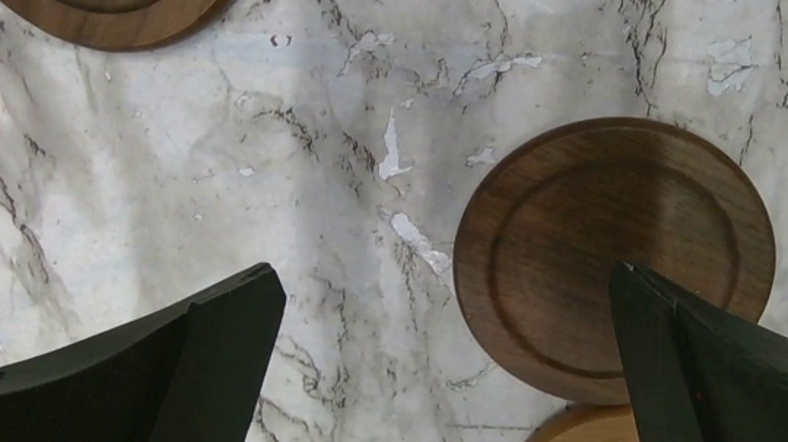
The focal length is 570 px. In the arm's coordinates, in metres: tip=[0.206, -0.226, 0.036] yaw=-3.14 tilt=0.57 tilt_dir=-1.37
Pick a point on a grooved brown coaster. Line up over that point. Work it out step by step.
Grooved brown coaster: pixel (599, 193)
Where the gripper would land: (453, 251)
Error right in the picture ≈ 0.040 m
Error up in the picture ≈ 0.018 m
Picture right, in the arm's axes = (cos(yaw), sin(yaw)) = (cos(-3.14), sin(-3.14)) = (-1.000, -0.002)
Picture up, in the arm's axes = (-sin(yaw), cos(yaw)) = (0.002, -1.000)
Move = error right × picture right + error up × picture up = 0.040 × (-1.000, -0.002) + 0.018 × (0.002, -1.000) = (-0.040, -0.018) m
New position = tip + move = (0.206, -0.226) + (-0.040, -0.018) = (0.166, -0.244) m
Length of the move = √((-0.040)² + (-0.018)²) = 0.044 m
Lined up already (within 0.02 m)? 0.044 ≥ 0.02, so no
